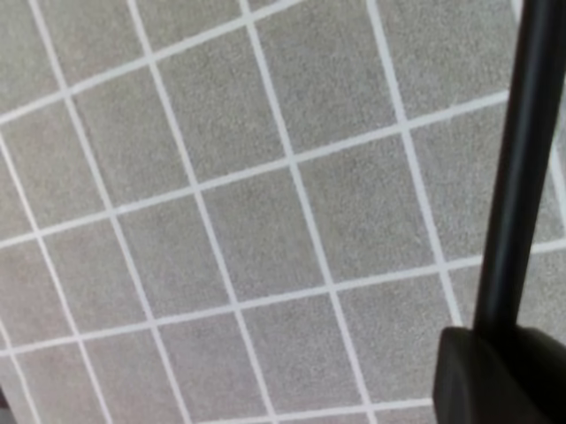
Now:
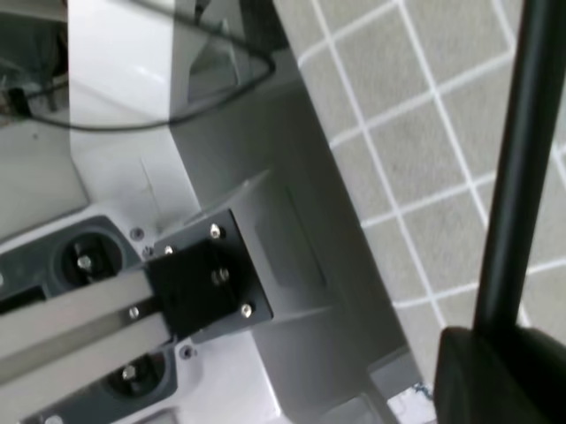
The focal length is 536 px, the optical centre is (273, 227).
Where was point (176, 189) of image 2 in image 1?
out of view
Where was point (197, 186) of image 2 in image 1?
out of view
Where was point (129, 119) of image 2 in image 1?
out of view
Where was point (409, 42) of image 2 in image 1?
out of view
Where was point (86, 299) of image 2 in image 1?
out of view
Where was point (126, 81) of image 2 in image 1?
out of view
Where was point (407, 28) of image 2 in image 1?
out of view
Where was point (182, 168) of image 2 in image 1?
out of view
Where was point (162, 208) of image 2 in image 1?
out of view
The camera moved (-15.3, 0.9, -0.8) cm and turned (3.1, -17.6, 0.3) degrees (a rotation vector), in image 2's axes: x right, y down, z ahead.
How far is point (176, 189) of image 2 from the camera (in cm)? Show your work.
In image 1: out of view, so can't triangulate
Depth by eye: about 39.6 cm
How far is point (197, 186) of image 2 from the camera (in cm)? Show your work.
In image 1: out of view, so can't triangulate
Depth by eye: about 39.6 cm
